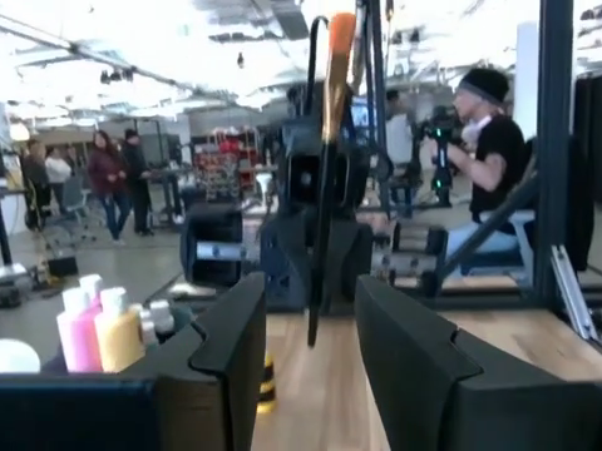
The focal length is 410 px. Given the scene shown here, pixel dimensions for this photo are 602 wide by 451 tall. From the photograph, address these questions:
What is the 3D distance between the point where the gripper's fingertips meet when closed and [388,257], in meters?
0.19

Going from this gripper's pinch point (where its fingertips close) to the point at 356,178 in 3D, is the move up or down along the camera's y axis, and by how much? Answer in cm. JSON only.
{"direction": "up", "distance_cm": 5.3}

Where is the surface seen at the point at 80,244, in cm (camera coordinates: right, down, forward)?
(-283.4, 25.0, 505.0)

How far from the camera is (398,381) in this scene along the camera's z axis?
0.263 ft

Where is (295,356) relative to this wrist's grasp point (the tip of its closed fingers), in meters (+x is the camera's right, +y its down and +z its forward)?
(-0.013, 0.179, 0.504)

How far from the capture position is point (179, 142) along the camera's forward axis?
5.09m

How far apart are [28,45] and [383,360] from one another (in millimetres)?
5565

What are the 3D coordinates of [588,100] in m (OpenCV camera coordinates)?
(3.417, -1.485, 4.995)

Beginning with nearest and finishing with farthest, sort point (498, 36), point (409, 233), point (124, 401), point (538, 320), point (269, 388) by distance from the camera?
point (124, 401)
point (409, 233)
point (269, 388)
point (538, 320)
point (498, 36)

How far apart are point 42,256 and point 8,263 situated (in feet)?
1.38

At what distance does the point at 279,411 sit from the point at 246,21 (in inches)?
193.14

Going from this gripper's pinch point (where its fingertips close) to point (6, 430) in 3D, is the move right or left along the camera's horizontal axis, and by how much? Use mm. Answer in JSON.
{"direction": "left", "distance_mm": 30}

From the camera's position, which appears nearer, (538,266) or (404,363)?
(404,363)

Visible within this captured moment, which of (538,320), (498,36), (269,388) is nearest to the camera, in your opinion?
(269,388)

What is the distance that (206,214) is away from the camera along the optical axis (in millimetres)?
283

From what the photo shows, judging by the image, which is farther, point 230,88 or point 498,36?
point 230,88

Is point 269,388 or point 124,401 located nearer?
point 124,401

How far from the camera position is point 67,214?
4.86 m

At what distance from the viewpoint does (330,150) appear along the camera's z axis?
0.20 metres

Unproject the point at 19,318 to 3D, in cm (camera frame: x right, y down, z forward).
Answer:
(-227.5, 75.5, 312.4)

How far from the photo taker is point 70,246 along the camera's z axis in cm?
485.6

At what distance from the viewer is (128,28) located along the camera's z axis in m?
4.51

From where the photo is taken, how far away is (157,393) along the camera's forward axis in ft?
0.11

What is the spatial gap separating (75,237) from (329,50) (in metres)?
5.58

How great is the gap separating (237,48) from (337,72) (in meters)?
5.17

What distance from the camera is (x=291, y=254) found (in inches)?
9.83

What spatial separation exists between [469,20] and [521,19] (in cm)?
50.1
